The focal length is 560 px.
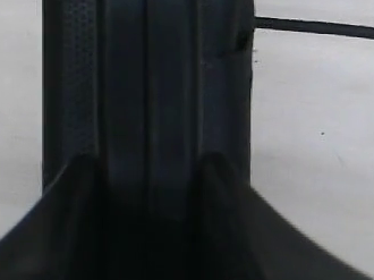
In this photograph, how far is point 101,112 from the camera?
107mm

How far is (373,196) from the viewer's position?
13.14 inches

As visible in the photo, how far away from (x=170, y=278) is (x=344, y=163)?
0.24 meters

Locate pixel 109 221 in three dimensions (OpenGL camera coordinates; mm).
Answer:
(-15, -15, -108)

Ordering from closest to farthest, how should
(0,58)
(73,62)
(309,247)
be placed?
(309,247)
(73,62)
(0,58)

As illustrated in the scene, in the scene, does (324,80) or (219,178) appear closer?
(219,178)

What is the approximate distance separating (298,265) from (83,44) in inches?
3.06

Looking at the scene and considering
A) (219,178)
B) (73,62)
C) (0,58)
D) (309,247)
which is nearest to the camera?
(309,247)

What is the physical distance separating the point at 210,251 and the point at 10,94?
0.24 meters

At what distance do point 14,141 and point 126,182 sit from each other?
233 millimetres

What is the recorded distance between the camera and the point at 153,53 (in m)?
0.10

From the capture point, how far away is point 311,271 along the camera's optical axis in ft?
0.25

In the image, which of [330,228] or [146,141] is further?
[330,228]

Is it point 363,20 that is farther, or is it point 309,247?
point 363,20

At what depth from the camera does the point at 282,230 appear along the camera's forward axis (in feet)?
0.29

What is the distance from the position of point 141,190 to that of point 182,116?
0.63 inches

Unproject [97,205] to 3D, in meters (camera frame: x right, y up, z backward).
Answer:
(-0.017, -0.013, -0.110)

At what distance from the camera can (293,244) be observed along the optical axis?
8.4cm

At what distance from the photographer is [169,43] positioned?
10.5cm

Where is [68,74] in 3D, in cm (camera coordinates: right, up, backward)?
(-2.9, 1.6, -13.3)

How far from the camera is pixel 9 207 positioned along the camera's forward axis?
32.8 cm

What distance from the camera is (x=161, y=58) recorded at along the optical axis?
105 mm

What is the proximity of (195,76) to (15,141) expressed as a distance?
9.36 inches
